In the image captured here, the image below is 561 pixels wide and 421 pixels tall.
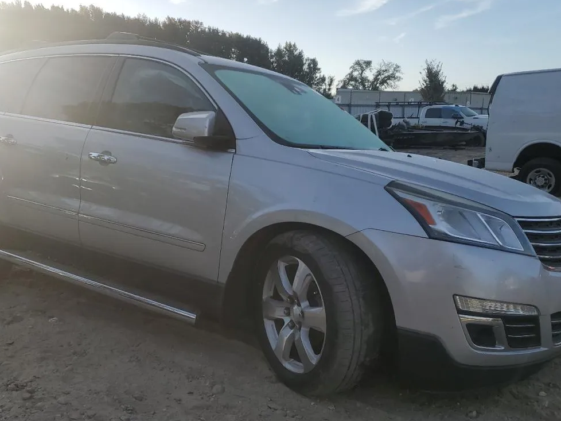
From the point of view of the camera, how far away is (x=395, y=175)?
270 cm

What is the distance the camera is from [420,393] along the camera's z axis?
2.87 meters

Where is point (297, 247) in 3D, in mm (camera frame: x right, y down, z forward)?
(81, 182, 2705)

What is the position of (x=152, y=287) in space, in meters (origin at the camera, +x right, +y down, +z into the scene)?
(-0.76, 0.46, 3.26)

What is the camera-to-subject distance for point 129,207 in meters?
3.26

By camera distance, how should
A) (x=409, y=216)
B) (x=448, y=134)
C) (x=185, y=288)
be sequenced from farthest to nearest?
(x=448, y=134) > (x=185, y=288) > (x=409, y=216)

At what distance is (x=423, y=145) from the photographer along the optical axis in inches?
792

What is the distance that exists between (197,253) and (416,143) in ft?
58.2

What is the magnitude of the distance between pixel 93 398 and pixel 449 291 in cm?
179

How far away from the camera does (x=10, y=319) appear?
3.69 metres

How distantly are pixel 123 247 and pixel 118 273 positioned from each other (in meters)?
0.20

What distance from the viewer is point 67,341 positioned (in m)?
3.38

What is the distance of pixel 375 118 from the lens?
1549 cm

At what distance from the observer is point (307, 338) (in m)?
2.77

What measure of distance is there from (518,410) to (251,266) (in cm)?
151

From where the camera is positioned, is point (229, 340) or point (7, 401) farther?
point (229, 340)

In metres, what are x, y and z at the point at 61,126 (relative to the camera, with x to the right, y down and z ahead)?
(-1.48, -0.56, 3.69)

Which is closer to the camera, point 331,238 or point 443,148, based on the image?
point 331,238

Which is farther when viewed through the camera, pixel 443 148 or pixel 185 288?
pixel 443 148

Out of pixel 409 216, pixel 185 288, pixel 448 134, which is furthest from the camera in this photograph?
pixel 448 134

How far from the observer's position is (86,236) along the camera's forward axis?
3.50 m

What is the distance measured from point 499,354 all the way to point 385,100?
4237 cm

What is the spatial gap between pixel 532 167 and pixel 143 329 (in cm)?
861
